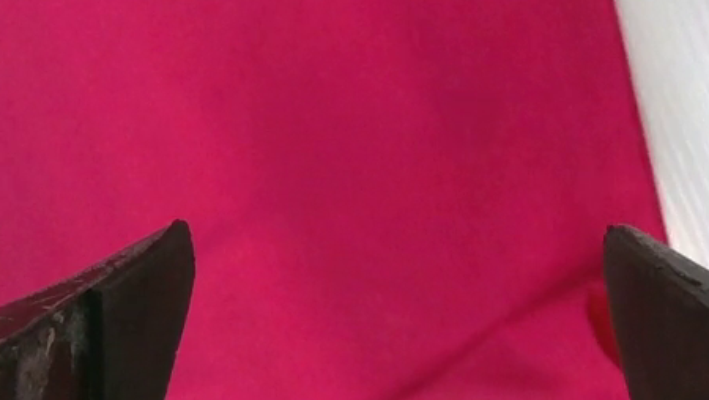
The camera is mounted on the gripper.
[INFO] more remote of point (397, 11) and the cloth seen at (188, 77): cloth seen at (188, 77)
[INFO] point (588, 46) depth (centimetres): 22.6
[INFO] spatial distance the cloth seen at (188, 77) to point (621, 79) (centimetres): 17.7
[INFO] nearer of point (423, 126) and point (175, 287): point (175, 287)
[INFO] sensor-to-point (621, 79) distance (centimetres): 22.4
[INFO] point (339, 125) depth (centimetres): 27.1
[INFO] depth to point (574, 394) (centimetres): 25.8
